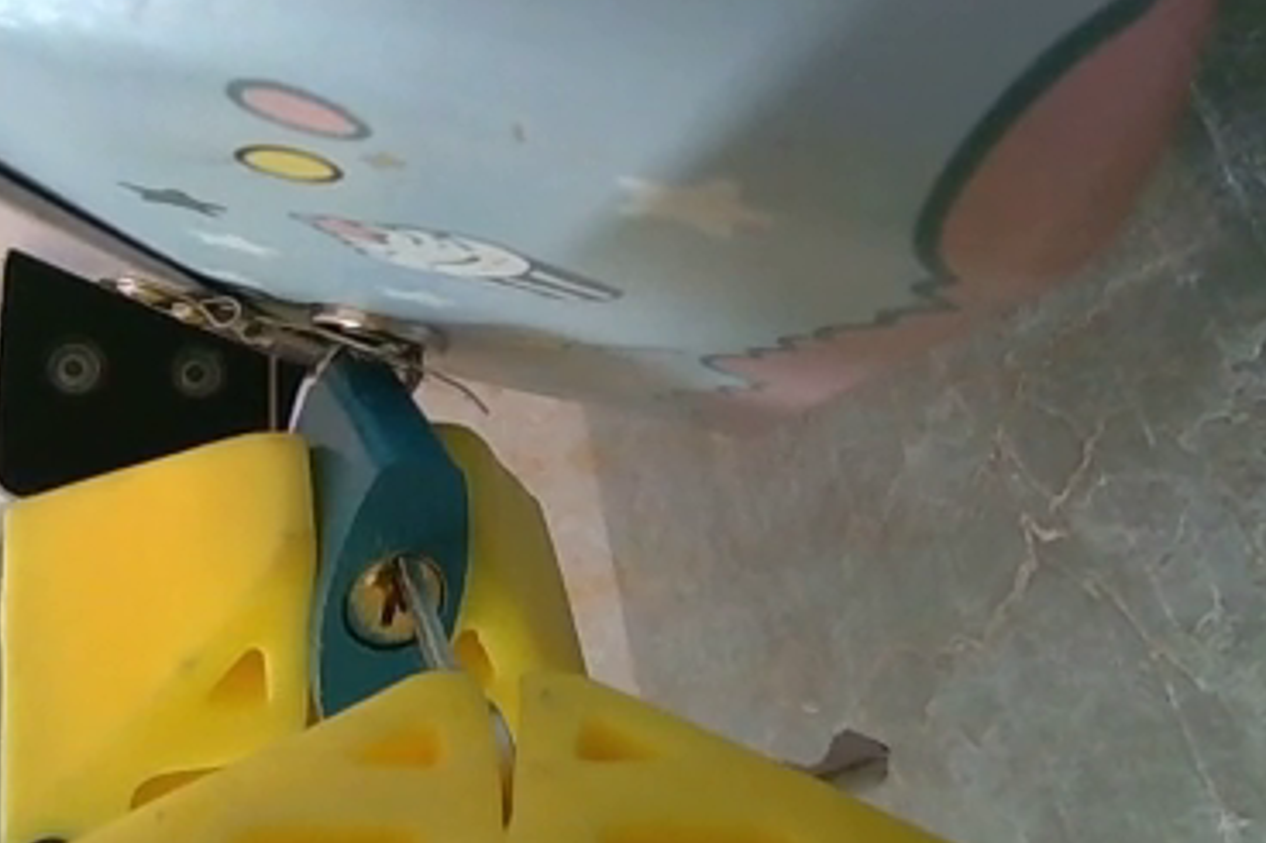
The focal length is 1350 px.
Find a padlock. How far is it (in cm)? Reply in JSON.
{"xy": [356, 493], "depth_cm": 10.9}
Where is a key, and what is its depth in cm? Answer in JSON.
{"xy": [438, 634], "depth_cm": 11.1}
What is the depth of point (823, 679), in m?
0.354
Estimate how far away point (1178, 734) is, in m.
0.191
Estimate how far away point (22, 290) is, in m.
0.198
